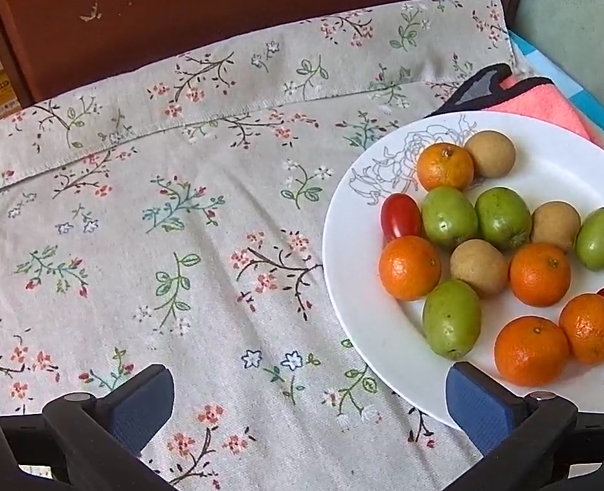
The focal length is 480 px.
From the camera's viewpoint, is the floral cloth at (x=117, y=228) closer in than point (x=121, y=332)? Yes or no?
no
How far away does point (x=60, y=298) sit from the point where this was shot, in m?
0.237 metres
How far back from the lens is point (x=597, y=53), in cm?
34.4 centimetres
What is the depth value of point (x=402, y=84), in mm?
352 millimetres
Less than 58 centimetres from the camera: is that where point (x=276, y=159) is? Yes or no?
yes
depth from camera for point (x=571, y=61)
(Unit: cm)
37.8 centimetres
